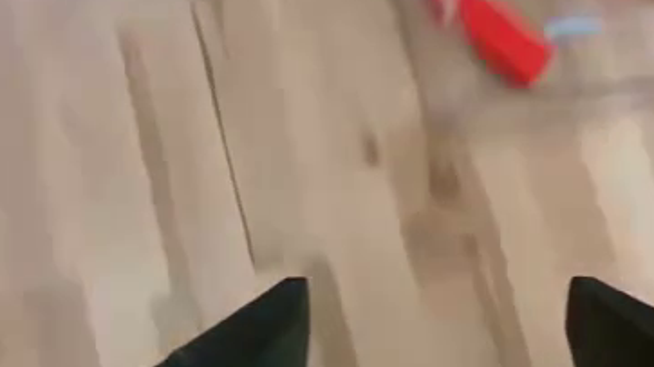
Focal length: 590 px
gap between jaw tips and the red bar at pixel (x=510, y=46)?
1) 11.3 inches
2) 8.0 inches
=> 1)
